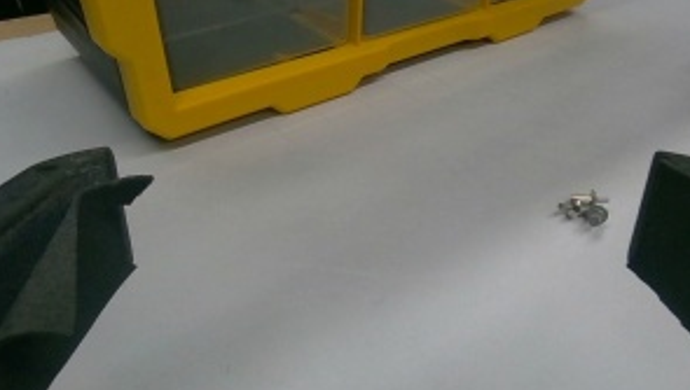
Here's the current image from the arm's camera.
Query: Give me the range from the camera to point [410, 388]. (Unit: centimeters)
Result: Roughly 16.0 centimeters from the viewpoint.
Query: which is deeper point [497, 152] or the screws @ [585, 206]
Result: Point [497, 152] is the more distant one.
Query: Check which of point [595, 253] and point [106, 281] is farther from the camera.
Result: Point [595, 253] sits farther back.
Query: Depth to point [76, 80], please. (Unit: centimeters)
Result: It's roughly 31.6 centimeters from the lens.
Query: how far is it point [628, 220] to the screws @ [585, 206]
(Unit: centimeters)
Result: 2.0 centimeters or so.
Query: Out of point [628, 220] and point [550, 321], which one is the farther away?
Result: Looks like point [628, 220].
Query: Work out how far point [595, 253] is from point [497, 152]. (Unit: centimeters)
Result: roughly 7.9 centimeters
